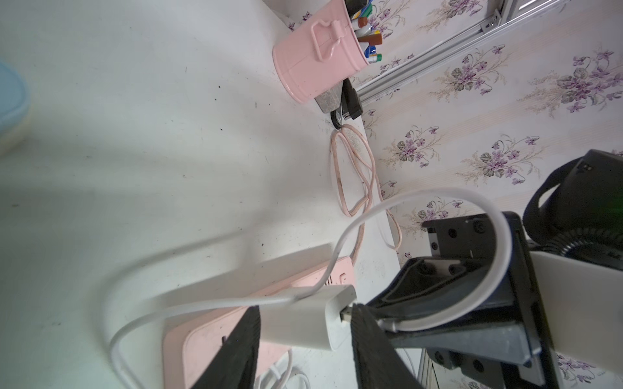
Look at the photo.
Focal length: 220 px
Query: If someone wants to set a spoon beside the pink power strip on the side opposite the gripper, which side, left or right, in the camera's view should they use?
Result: left
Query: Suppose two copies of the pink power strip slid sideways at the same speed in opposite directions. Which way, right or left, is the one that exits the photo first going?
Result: left
